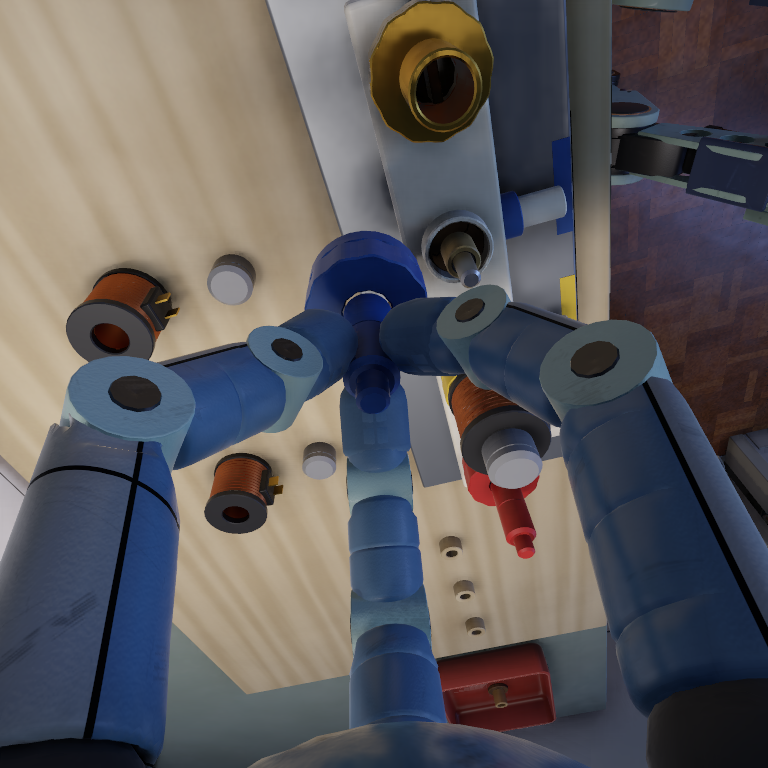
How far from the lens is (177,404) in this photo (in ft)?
0.264

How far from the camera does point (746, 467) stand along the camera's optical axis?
161.0cm

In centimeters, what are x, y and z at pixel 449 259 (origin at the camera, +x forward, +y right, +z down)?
(19.2, 2.4, -4.5)

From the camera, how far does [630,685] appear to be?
5.4 cm

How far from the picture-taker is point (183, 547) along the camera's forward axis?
367 mm

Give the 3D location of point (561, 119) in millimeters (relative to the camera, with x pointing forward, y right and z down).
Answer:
(205, 69, -103)

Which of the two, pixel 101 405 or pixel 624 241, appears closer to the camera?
pixel 101 405

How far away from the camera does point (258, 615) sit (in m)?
0.427

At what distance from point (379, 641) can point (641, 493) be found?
0.072m

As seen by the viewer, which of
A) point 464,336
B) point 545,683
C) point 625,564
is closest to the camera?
point 625,564

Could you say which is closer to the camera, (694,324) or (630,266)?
(630,266)

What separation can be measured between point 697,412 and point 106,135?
1.754 meters

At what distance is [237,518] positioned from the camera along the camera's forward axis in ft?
1.008

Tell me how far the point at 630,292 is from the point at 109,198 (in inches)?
52.40

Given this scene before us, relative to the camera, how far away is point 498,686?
551 millimetres

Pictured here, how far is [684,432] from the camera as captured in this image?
0.065 metres

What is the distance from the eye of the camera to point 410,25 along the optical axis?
145 mm

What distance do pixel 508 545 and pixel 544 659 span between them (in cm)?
18.6

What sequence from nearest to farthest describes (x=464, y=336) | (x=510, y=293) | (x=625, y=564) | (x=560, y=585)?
(x=625, y=564), (x=464, y=336), (x=510, y=293), (x=560, y=585)

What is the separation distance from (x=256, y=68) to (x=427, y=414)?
0.593ft

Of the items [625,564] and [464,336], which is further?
[464,336]

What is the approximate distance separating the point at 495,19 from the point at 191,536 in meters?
0.337

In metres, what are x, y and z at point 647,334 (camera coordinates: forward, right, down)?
(0.078, 0.039, -0.007)
